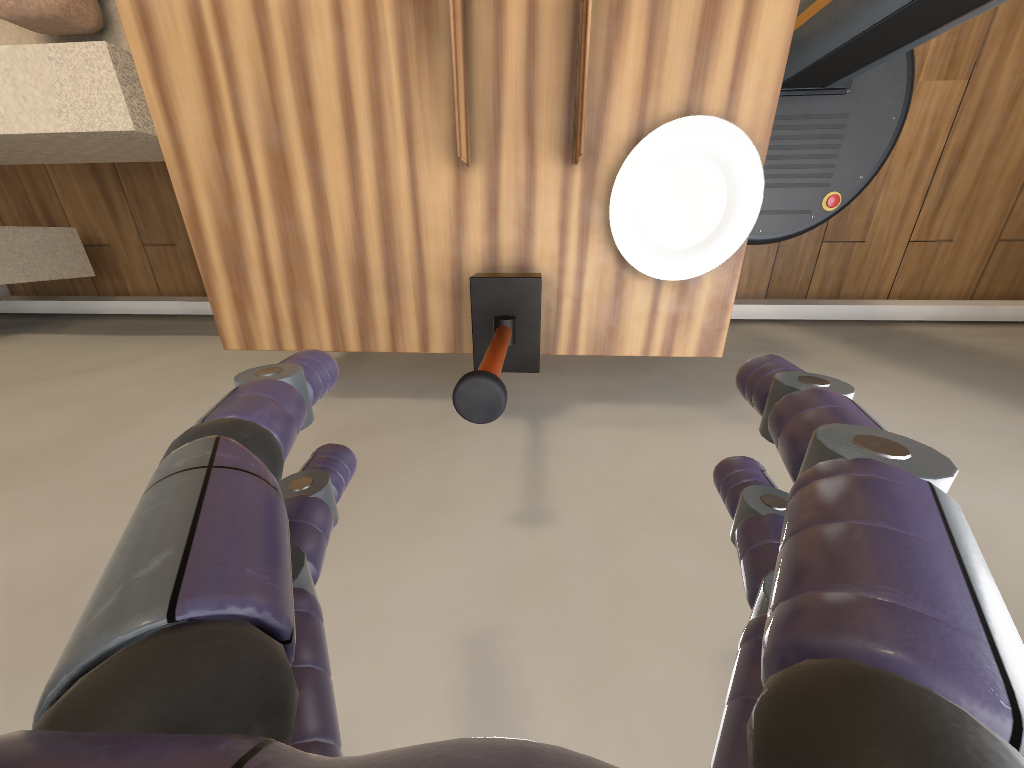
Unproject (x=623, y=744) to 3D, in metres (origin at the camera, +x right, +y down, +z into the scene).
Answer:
(0.067, 0.215, 0.218)

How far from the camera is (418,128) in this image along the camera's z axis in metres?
0.494

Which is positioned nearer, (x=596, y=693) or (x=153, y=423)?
(x=596, y=693)

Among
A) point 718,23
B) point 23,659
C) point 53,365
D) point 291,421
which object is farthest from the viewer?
point 53,365

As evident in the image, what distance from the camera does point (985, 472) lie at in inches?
18.26

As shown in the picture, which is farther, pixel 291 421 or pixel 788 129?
pixel 788 129

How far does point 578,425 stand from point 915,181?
1518mm

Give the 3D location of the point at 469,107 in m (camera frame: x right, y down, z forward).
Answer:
(-0.056, -0.364, 0.481)

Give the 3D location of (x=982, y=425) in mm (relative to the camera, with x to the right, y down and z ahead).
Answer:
(742, 65, 577)

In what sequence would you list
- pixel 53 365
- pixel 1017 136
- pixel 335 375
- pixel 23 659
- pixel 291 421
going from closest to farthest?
1. pixel 291 421
2. pixel 335 375
3. pixel 23 659
4. pixel 53 365
5. pixel 1017 136

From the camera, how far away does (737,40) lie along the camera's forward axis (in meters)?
0.437

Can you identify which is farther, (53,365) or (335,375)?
(53,365)

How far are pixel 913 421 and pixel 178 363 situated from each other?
4.893 ft

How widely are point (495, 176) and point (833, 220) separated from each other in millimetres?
1354

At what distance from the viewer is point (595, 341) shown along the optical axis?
0.586 metres

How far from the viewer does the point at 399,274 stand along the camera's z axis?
0.568 meters

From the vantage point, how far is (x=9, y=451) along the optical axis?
1.720ft

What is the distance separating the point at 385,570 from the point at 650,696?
0.229 metres

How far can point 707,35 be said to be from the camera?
0.437 m

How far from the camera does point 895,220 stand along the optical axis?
1225 mm

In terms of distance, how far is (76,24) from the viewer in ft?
2.483

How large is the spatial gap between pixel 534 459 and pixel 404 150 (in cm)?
46.1

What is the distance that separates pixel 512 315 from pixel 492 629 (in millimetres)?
373
